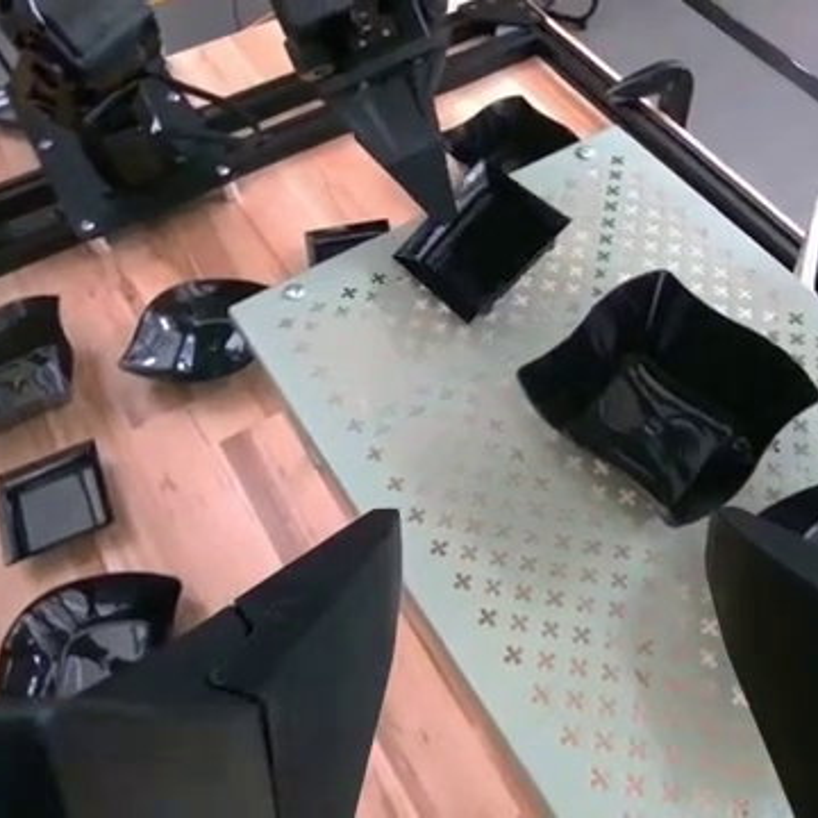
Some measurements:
(1) What translation of the gripper, in its own frame, lands the fingertips on the square plate at column 482, row 239?
Solution: 17 mm left, 10 mm up, 244 mm forward
